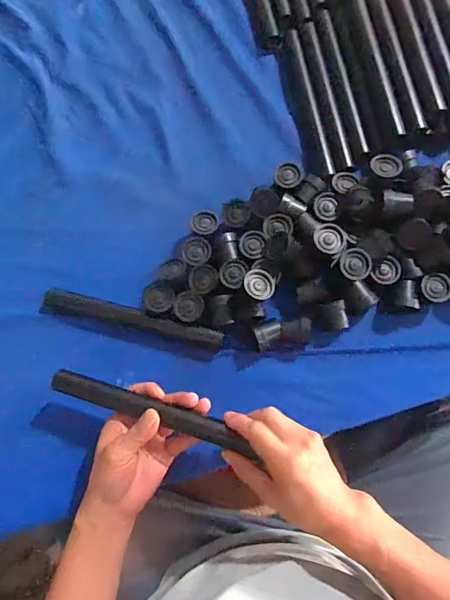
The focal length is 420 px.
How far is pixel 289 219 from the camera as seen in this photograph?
50.6 centimetres

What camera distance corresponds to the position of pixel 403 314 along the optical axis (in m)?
0.484

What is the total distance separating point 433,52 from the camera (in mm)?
541

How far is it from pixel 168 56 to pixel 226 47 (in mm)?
81

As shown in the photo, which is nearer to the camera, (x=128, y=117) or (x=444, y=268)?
(x=444, y=268)

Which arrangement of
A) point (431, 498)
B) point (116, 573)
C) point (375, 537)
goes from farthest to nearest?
point (431, 498), point (116, 573), point (375, 537)

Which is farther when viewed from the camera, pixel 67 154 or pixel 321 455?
pixel 67 154

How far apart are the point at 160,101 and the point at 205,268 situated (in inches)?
9.68

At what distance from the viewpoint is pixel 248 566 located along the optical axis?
16.57 inches

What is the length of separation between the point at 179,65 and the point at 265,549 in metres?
0.612

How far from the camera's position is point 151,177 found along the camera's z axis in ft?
1.818

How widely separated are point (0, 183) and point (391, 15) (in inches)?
21.52

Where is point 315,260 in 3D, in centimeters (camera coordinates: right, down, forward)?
(10.5, -4.5, 49.1)

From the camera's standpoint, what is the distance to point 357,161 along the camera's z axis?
1.765 feet

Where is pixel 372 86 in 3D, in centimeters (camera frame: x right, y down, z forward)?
(18.7, -26.9, 54.6)

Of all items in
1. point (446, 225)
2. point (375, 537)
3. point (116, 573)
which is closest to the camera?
point (375, 537)

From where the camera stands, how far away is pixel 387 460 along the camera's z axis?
559mm

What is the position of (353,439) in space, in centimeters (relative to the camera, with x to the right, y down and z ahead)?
(18.1, 19.6, 58.3)

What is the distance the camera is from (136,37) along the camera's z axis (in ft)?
1.978

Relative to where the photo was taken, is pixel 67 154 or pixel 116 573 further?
pixel 67 154

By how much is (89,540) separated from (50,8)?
26.72 inches

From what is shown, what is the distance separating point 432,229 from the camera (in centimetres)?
48.0

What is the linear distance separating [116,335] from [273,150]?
0.306 metres
